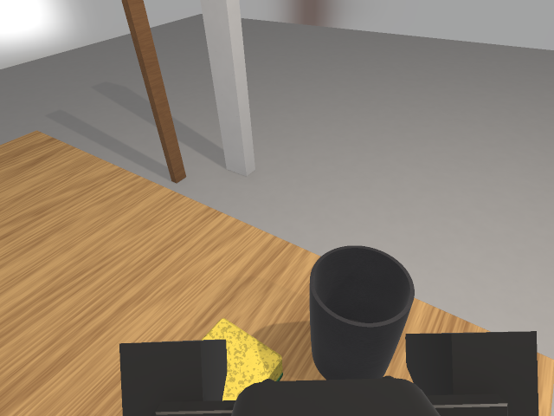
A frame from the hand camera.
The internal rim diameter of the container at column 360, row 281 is 6.7cm.
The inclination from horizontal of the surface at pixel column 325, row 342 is 88°.
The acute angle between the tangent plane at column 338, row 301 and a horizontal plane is 87°.
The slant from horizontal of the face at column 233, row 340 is 0°.
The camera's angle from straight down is 51°.
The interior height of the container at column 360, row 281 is 9.1cm.
